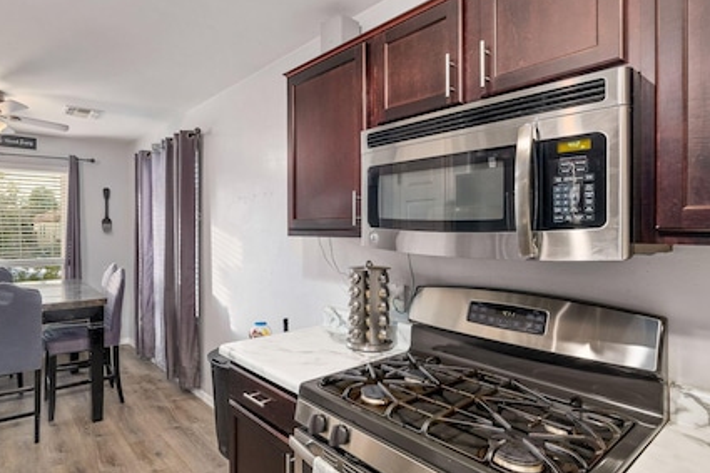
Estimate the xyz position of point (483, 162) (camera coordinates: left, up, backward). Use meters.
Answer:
(-0.34, 0.21, -1.26)

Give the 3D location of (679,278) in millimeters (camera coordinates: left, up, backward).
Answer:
(-841, -109, -1303)

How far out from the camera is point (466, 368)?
1.56 meters

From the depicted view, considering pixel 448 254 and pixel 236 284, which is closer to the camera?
pixel 448 254

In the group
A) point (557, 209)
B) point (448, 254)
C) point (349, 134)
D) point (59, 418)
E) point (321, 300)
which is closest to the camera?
point (557, 209)

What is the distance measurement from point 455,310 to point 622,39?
943 mm

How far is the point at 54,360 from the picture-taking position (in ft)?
9.48

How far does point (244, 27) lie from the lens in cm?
213

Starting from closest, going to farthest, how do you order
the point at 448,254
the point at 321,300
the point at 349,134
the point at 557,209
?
the point at 557,209
the point at 448,254
the point at 349,134
the point at 321,300

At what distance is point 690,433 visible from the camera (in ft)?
3.94

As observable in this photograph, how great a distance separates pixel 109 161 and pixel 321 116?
4045 millimetres

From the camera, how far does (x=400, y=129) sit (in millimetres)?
1480

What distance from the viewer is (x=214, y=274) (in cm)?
335

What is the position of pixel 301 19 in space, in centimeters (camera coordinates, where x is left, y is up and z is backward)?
(28, 109, -210)

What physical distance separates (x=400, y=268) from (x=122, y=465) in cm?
207

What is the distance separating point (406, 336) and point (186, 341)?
7.69ft

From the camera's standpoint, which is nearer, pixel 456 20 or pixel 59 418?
pixel 456 20

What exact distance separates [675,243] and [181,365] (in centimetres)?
341

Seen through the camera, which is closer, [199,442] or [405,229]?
[405,229]

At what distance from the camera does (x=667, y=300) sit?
4.32 feet

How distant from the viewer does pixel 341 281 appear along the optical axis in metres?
2.23

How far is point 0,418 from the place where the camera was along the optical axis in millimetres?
2680

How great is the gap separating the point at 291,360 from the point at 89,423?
227 cm
